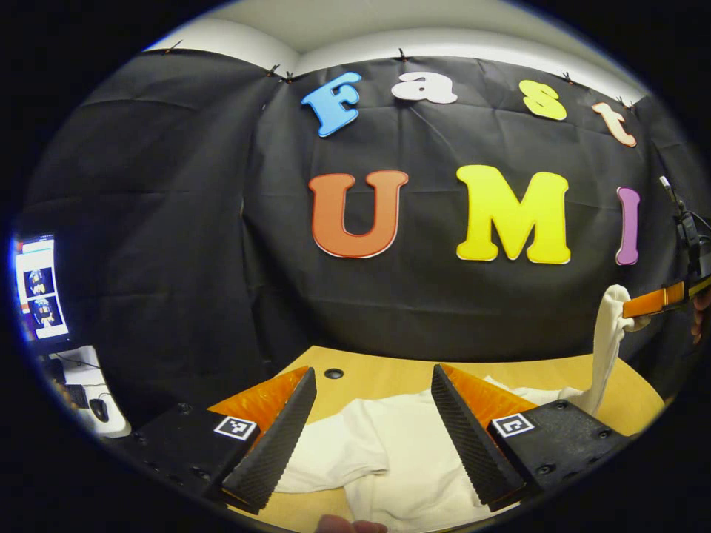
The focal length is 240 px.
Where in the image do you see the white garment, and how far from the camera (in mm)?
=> 386,444, 284mm
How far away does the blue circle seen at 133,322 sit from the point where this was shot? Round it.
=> no blue circle in this image
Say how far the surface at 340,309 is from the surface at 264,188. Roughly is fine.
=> 516mm
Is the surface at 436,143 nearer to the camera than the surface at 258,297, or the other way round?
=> the surface at 436,143
